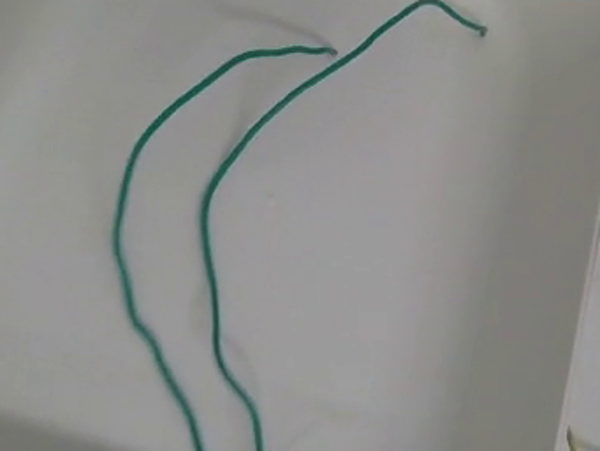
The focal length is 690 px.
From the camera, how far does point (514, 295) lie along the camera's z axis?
0.33m

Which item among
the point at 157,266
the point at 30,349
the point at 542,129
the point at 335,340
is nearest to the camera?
the point at 30,349

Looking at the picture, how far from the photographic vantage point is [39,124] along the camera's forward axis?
0.936 feet

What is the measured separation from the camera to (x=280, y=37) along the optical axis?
0.34 metres

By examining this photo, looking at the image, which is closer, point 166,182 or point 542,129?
point 166,182

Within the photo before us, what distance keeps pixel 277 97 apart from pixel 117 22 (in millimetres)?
78

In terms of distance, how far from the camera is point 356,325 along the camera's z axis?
0.33m

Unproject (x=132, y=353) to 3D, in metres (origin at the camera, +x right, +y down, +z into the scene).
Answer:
(-0.068, 0.052, 0.283)

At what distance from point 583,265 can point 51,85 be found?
237mm

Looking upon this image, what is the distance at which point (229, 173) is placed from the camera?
31.5 cm

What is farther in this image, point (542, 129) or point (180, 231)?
point (542, 129)

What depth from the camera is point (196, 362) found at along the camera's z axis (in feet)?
0.96

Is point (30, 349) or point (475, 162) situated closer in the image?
point (30, 349)

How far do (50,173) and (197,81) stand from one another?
78mm

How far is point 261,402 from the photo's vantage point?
300mm

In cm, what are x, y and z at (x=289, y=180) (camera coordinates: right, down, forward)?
(-0.5, -2.1, 32.7)

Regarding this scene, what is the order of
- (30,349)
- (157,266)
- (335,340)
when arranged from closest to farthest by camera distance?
(30,349) → (157,266) → (335,340)

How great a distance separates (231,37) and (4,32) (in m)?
0.11

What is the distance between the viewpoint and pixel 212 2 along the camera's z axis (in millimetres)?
329

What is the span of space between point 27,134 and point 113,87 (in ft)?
0.14

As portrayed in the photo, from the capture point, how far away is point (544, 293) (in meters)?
0.31

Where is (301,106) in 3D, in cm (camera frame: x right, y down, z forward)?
(0.1, -5.7, 33.8)

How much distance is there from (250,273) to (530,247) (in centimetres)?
13.7
